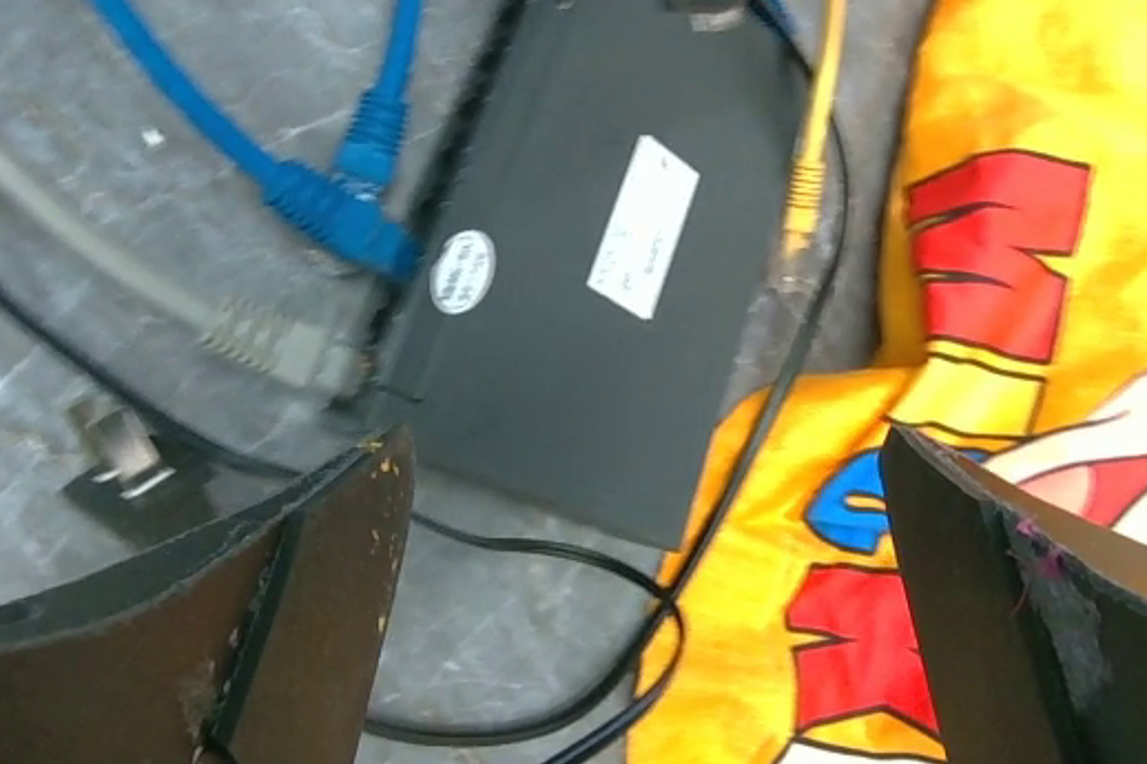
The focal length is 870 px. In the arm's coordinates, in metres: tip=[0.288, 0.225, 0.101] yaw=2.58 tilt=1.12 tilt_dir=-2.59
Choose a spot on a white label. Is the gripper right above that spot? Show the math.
White label: pixel (649, 209)
Going straight down, the gripper lands at: (462, 441)
Offset right in the image ≈ 0.054 m
Offset up in the image ≈ 0.060 m
Image right, in the arm's axes = (cos(yaw), sin(yaw)) = (cos(2.58), sin(2.58)) = (-0.846, 0.533)
Image up, in the arm's axes = (-sin(yaw), cos(yaw)) = (-0.533, -0.846)
Move = offset right * image right + offset up * image up = 0.054 * (-0.846, 0.533) + 0.060 * (-0.533, -0.846) = (-0.078, -0.022) m
Target = tip + move = (0.288, 0.225) + (-0.078, -0.022) = (0.210, 0.203) m
Length of the move = sqrt((-0.078)^2 + (-0.022)^2) = 0.081 m
Lined up (within 0.02 m)? 0.081 >= 0.02, so no
